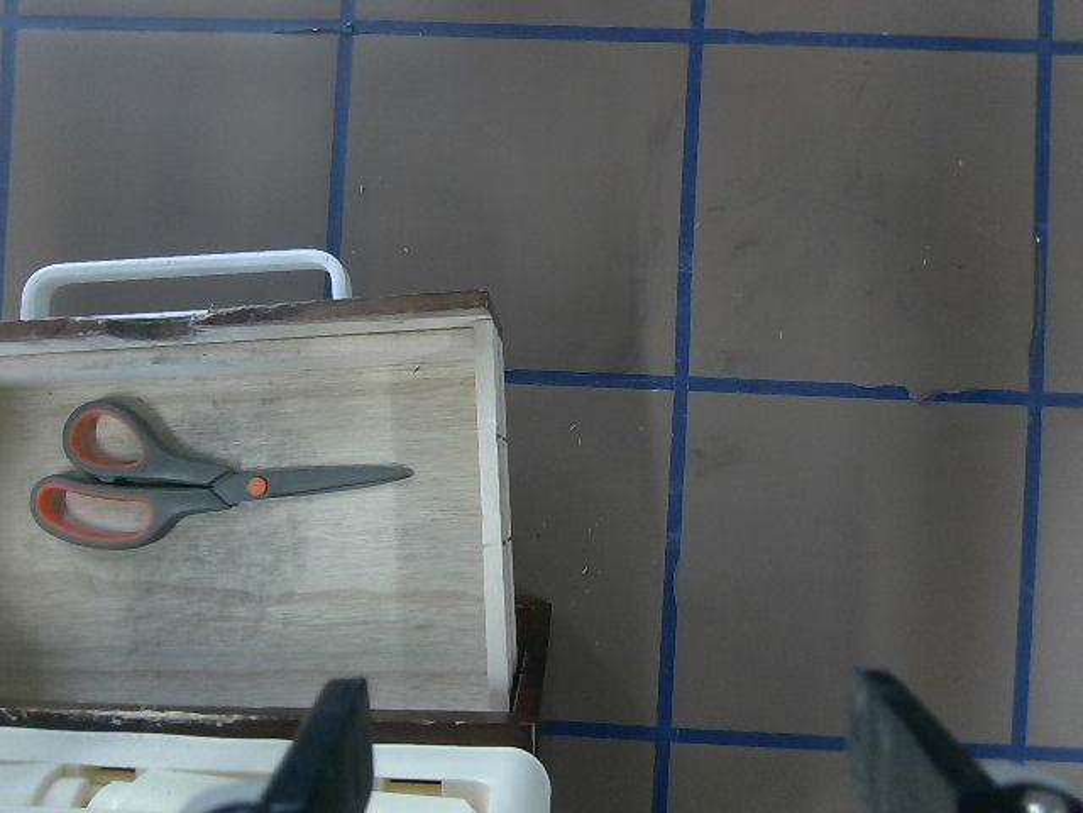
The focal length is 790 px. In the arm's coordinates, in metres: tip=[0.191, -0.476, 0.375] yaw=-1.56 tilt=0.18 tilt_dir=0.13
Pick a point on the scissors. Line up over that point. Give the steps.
Scissors: pixel (148, 486)
Spot straight below the gripper: (582, 535)
Error right in the image ≈ -0.234 m
Error up in the image ≈ 0.042 m
Image right, in the arm's axes = (cos(yaw), sin(yaw)) = (cos(-1.56), sin(-1.56)) = (0.011, -1.000)
Image up, in the arm's axes = (-sin(yaw), cos(yaw)) = (1.000, 0.011)
Move = error right × image right + error up × image up = -0.234 × (0.011, -1.000) + 0.042 × (1.000, 0.011) = (0.039, 0.234) m
Target = tip + move = (0.191, -0.476) + (0.039, 0.234) = (0.230, -0.242) m
Length of the move = √(0.039² + 0.234²) = 0.237 m
Lined up already (within 0.02 m)? 0.237 ≥ 0.02, so no
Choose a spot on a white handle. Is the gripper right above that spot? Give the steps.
White handle: pixel (46, 280)
Spot straight below the gripper: (582, 535)
Error right in the image ≈ -0.270 m
Error up in the image ≈ 0.148 m
Image right, in the arm's axes = (cos(yaw), sin(yaw)) = (cos(-1.56), sin(-1.56)) = (0.011, -1.000)
Image up, in the arm's axes = (-sin(yaw), cos(yaw)) = (1.000, 0.011)
Move = error right × image right + error up × image up = -0.270 × (0.011, -1.000) + 0.148 × (1.000, 0.011) = (0.145, 0.272) m
Target = tip + move = (0.191, -0.476) + (0.145, 0.272) = (0.336, -0.204) m
Length of the move = √(0.145² + 0.272²) = 0.308 m
Lined up (within 0.02 m)? 0.308 ≥ 0.02, so no
